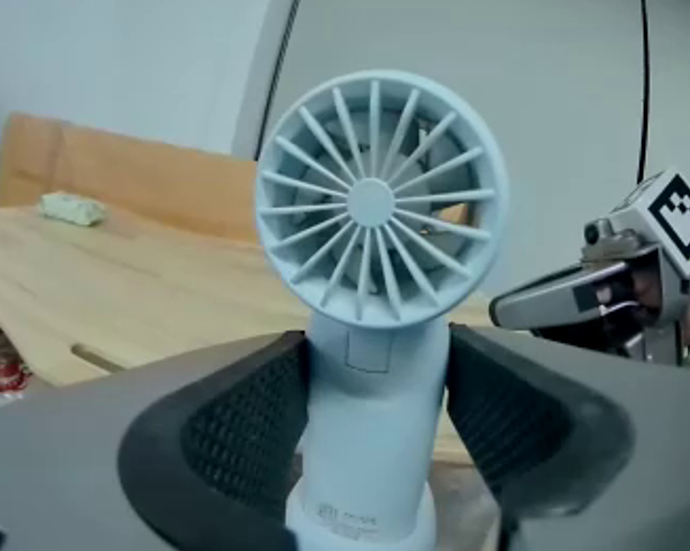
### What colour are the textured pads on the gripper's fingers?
The pads are black.

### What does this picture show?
A gripper with dark textured pads is holding a small handheld fan upright, with a wooden board and another robotic gripper device in the background.

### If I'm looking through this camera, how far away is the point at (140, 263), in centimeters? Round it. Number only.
67

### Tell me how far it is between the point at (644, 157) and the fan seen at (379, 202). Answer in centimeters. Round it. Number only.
176

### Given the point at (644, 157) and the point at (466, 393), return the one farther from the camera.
point at (644, 157)

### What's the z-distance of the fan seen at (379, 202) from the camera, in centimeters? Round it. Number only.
9

